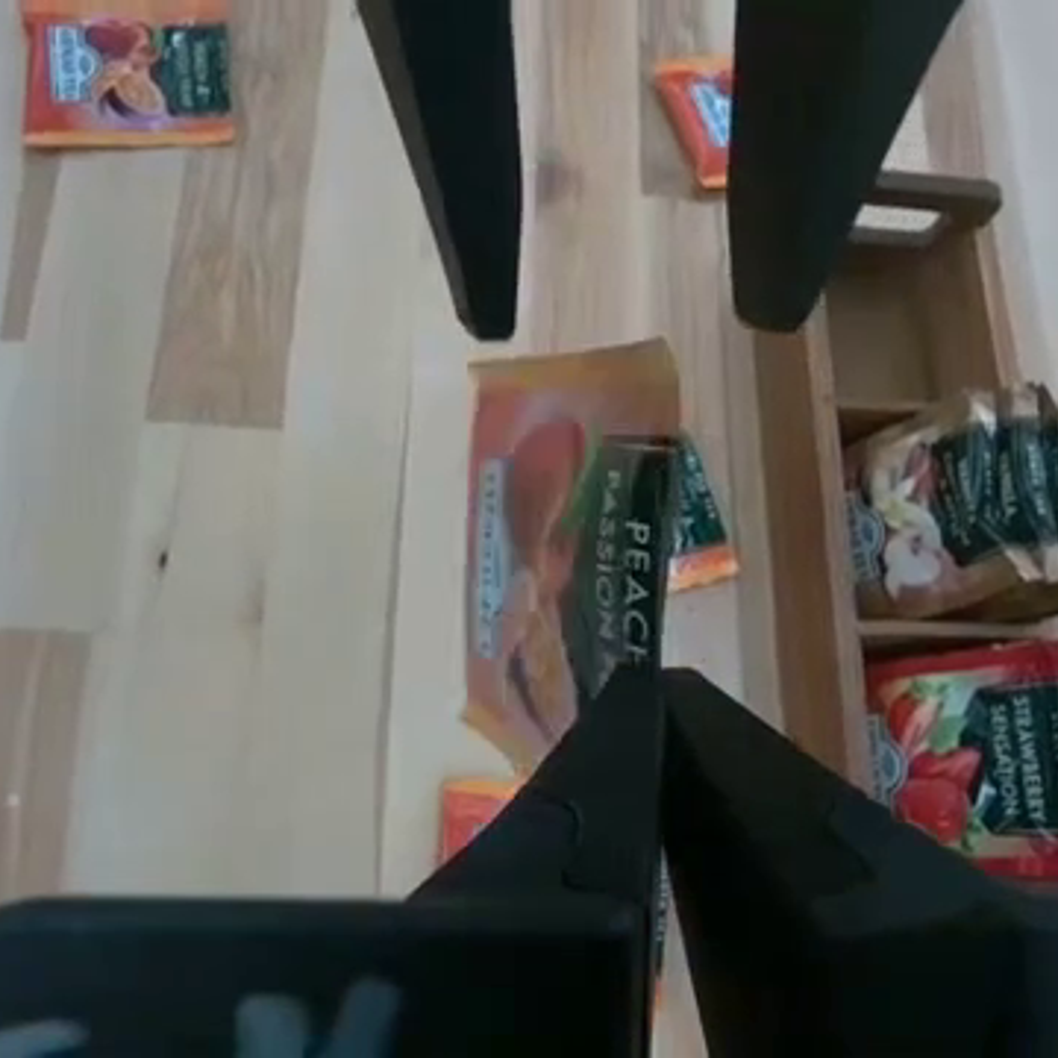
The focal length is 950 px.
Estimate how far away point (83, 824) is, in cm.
28.6
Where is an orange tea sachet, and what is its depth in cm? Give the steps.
Position in the image: (127, 77)
Edge pixels: (30, 73), (227, 73)
Size in the image = 227 - 30 = 197 px
True size ~ 7.2 cm
Distance from the camera = focal length * true size / size in the image = 950 * 7.2 / 197 = 34.7 cm
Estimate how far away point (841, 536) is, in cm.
30.4
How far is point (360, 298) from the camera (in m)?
0.353
